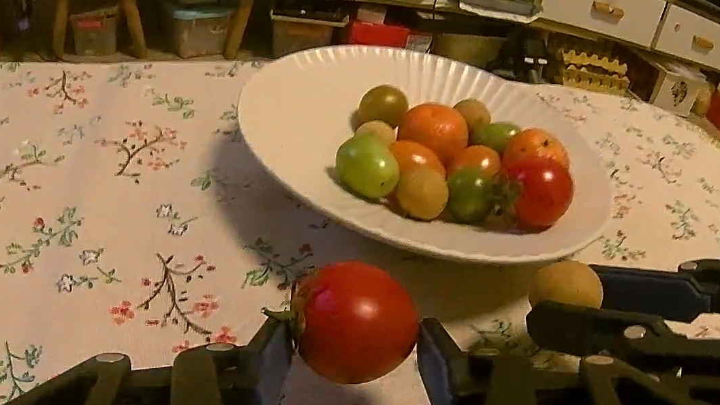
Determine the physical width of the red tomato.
3.5 cm.
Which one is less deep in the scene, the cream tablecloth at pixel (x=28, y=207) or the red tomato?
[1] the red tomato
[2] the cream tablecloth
1
